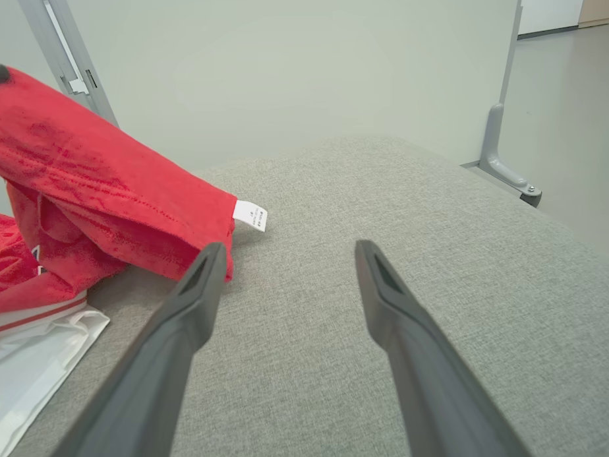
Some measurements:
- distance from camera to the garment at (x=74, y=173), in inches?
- 7.3 inches
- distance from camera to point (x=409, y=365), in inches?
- 2.8 inches
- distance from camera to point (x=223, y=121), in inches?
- 28.7 inches
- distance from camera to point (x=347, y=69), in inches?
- 29.5 inches
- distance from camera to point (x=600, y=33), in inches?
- 114.4 inches
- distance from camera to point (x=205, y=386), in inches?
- 7.6 inches
